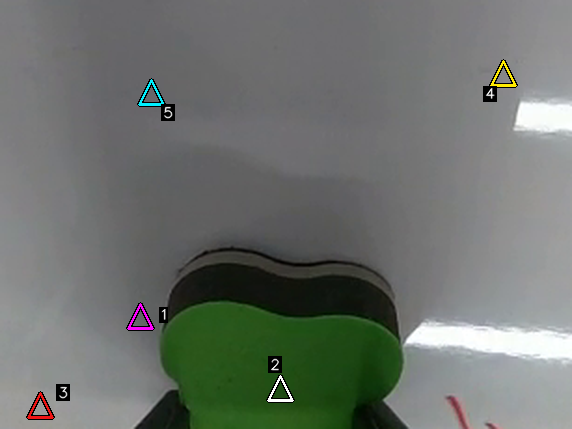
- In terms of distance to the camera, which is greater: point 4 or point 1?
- Looks like point 1.
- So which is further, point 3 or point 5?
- Point 3 is the farther one.
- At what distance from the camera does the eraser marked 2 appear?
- The camera is 0.133 m from the eraser marked 2.
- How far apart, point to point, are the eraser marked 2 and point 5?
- Straight line: 0.057 m.
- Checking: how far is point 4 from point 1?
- Best guess: 0.085 m.
